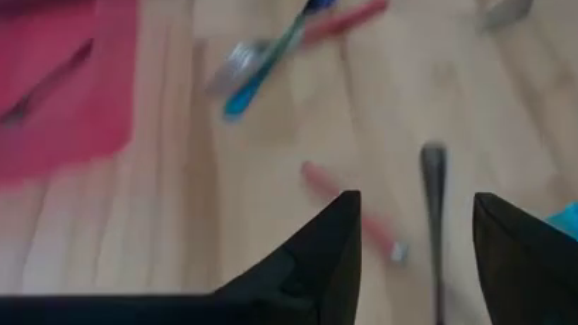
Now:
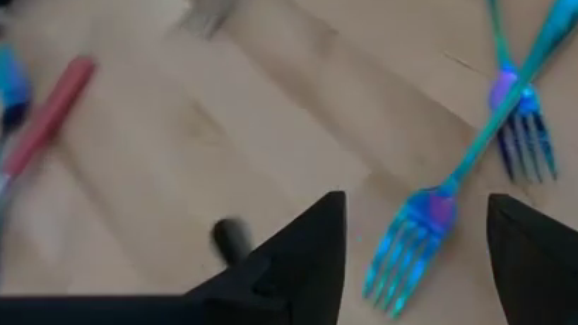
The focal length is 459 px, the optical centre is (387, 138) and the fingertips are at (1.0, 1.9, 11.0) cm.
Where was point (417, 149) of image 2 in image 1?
out of view
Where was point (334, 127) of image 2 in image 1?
[543, 133]
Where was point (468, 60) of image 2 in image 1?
out of view
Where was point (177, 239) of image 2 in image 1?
[395, 144]
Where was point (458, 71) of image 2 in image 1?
out of view
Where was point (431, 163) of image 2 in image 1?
out of view
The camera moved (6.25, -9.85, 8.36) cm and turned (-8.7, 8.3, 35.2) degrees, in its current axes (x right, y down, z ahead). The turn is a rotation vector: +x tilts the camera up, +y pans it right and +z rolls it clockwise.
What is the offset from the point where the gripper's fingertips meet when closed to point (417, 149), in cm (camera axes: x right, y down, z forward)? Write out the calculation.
Same point in image 1: out of view, so can't triangulate
Depth by eye ≈ 24.8 cm
Right of the camera = (x - centre x) * depth / focal length = (417 - 387) * 24.8 / 459 = 1.6 cm
Down from the camera = (y - centre y) * depth / focal length = (149 - 138) * 24.8 / 459 = 0.6 cm
From the fingertips = (right, down, depth) - fingertips = (1.6, 0.6, 24.8) - (1.0, 1.9, 11.0) = (0.6, -1.3, 13.8) cm
Is that point where the fingertips would close? no
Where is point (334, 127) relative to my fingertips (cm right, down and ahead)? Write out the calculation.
Same point in image 1: (543, 133)
Lens distortion: small
With the camera's turn undone = (543, 133) rotated by (8.7, -8.3, -35.2) degrees = (427, -1)
Disparity in y = -1 - 127 = -128 px
Pixels from centre = -1 - 138 = -139 px
Depth = (focal length * move down - pixels from centre * move ahead) / disparity = (459 * (-9.85) - (-139) * 8.36) / (-128) = (-4521.15 - (-1162.04)) / (-128) = -3359.11 / (-128) = 26.2 cm
Right of the camera = (x - centre x) * depth / focal length = (334 - 387) * 26.2 / 459 = -3.0 cm
Down from the camera = (y - centre y) * depth / focal length = (127 - 138) * 26.2 / 459 = -0.6 cm
From the fingertips = (right, down, depth) - fingertips = (-3.0, -0.6, 26.2) - (1.0, 1.9, 11.0) = (-4.0, -2.5, 15.2) cm
Is that point where the fingertips would close? no
